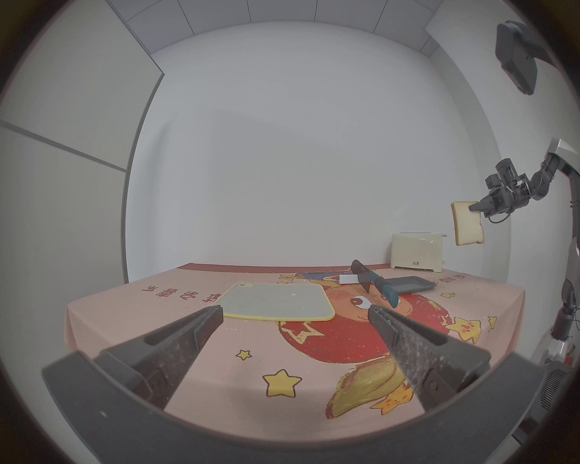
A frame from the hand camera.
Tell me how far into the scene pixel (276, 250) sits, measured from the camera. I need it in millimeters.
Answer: 701 millimeters
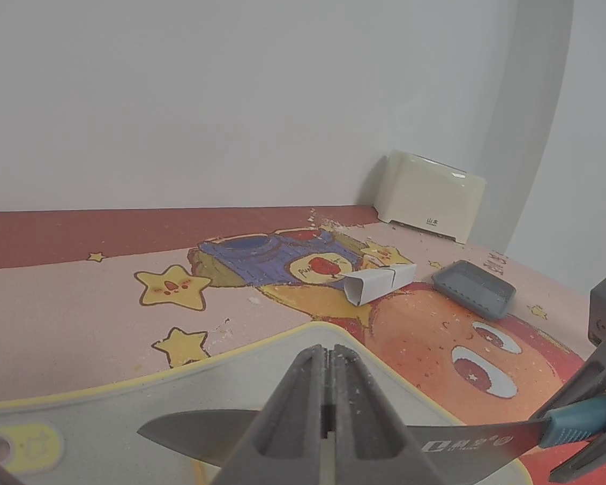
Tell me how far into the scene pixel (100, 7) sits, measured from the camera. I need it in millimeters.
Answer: 188 millimeters
